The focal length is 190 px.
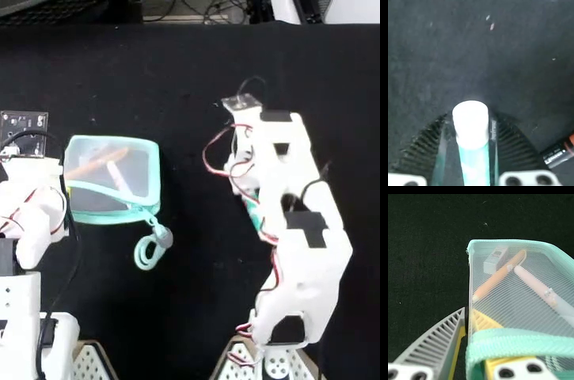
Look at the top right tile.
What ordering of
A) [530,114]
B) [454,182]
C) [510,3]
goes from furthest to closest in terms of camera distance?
[454,182] → [530,114] → [510,3]

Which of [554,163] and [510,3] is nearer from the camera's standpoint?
[510,3]

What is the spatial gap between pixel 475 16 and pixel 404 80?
55 millimetres

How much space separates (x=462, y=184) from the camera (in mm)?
162

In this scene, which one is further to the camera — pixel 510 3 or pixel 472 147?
pixel 472 147

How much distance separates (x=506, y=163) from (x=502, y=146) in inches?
0.46

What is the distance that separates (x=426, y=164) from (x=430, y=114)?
0.040m

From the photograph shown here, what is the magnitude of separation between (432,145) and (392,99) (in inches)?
1.63

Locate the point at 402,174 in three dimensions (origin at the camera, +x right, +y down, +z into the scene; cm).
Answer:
(-3.3, 3.4, 7.9)

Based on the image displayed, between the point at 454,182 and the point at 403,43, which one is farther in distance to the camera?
the point at 454,182

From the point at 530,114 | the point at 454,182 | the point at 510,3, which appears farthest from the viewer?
the point at 454,182

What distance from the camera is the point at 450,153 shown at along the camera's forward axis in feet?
0.462

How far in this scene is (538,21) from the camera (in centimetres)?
8.8

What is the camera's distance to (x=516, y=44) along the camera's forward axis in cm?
9.4

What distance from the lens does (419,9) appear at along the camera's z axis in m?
0.088

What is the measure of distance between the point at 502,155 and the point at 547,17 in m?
0.068

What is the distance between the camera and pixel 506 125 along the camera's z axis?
0.372ft

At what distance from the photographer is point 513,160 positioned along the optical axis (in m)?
0.089

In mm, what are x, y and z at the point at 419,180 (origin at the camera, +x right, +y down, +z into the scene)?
(-25, 35, 75)

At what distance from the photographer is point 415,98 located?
0.376 feet

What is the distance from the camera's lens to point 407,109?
119mm

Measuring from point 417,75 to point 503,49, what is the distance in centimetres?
5.0

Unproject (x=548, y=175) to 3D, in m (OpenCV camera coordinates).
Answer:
(0.028, 0.035, 0.079)
